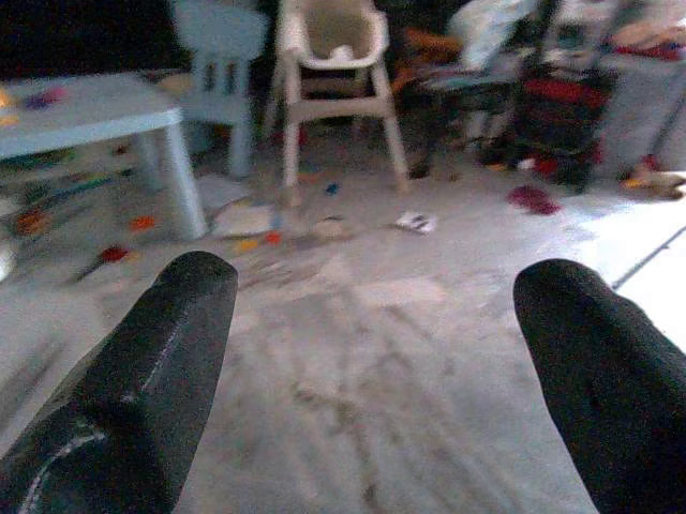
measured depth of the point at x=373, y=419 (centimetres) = 96.5
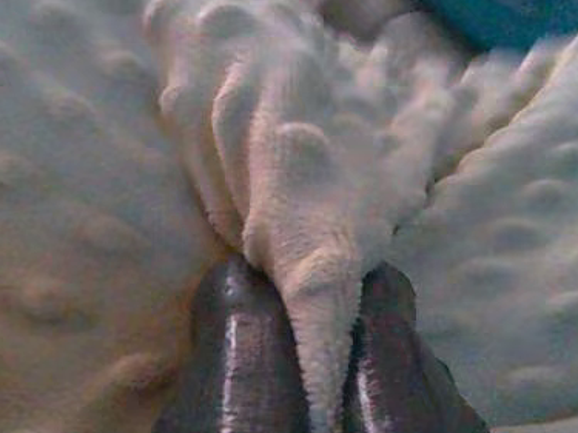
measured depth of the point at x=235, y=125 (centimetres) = 10.5
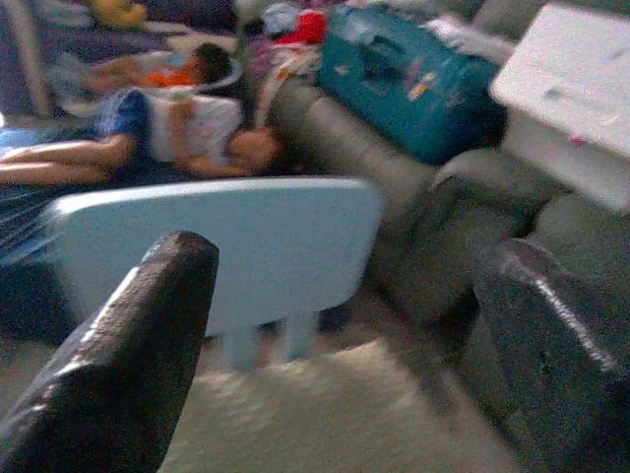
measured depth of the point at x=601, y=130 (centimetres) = 72.6
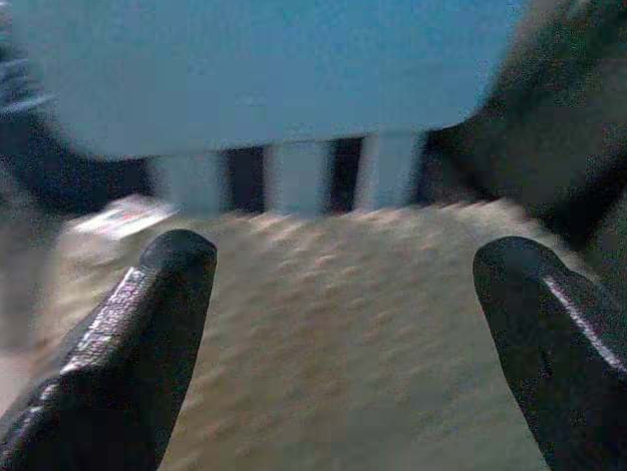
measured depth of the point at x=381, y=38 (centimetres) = 28.2
